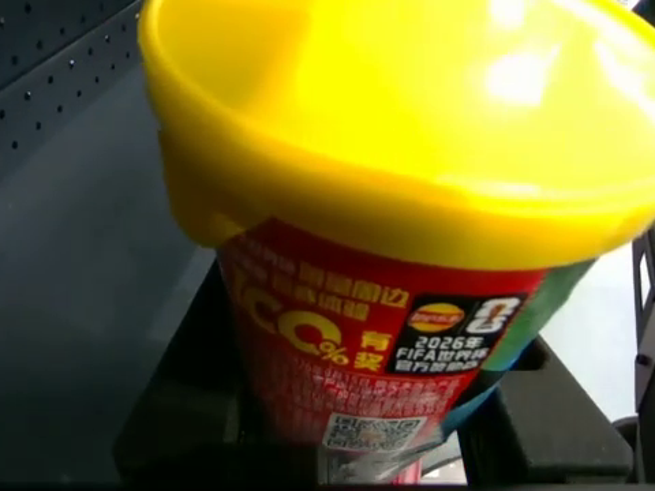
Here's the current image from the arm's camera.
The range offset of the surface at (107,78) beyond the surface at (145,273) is 4.5 inches.
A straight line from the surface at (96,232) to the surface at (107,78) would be 6.9 inches long.
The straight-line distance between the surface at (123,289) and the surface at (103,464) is 4.0 inches.
